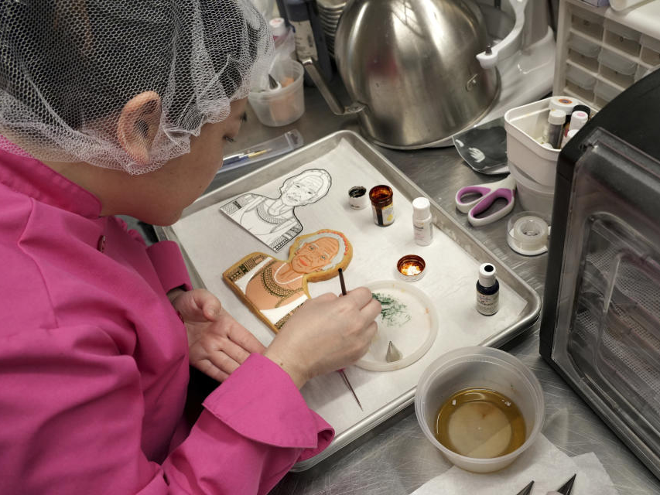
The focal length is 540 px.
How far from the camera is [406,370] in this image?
2.76 ft

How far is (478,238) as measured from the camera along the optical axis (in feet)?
3.34

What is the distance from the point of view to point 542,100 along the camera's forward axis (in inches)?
35.7

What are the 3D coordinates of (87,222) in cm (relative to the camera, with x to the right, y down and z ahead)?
(-29, -3, 65)

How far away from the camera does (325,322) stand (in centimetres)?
79

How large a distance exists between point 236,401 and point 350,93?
2.67 ft

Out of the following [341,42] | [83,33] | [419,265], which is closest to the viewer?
[83,33]

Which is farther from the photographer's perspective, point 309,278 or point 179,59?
point 309,278

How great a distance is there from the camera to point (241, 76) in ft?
2.08

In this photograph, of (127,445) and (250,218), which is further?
(250,218)

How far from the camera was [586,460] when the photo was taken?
70 centimetres

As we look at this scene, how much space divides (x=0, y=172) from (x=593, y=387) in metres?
0.76

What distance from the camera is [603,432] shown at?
730mm

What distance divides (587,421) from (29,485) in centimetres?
67

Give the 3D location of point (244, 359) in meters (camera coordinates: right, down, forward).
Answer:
(-0.13, 0.17, 0.83)

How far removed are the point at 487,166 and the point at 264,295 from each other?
0.53 metres

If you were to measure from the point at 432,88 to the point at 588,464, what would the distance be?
0.76 meters

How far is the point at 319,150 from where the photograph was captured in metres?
1.26

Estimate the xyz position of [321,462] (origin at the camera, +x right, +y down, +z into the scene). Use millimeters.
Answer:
(-12, 298, 757)

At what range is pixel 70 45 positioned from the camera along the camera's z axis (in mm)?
490

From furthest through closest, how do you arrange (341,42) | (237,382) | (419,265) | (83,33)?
(341,42) → (419,265) → (237,382) → (83,33)

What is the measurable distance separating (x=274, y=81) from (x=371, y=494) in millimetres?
1010

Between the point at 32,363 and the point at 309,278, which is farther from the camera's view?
the point at 309,278
